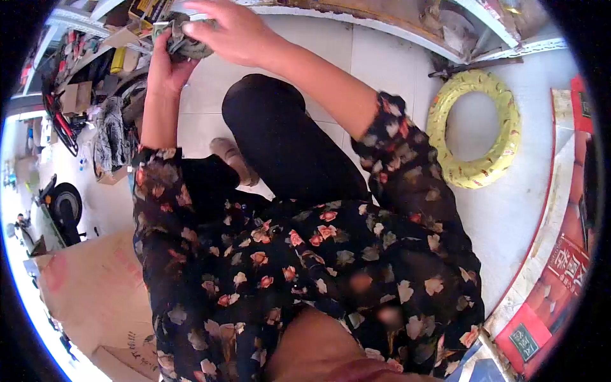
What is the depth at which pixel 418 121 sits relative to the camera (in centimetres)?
72.3

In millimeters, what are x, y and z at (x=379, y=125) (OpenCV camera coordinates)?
(97, -72, 217)

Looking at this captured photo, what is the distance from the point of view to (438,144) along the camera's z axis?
629 mm

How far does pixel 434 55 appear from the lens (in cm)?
63.7

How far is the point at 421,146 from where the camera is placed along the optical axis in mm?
223

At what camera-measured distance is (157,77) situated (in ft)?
0.674

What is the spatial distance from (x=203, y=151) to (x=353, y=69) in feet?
2.454

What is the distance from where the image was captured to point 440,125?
0.635 metres

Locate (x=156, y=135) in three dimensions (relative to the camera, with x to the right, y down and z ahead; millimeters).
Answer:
(-207, -71, 224)

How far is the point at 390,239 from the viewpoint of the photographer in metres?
0.178

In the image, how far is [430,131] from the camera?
668 millimetres

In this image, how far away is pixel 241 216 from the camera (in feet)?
1.354

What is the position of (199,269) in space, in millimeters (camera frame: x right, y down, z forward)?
(-137, 117, 227)
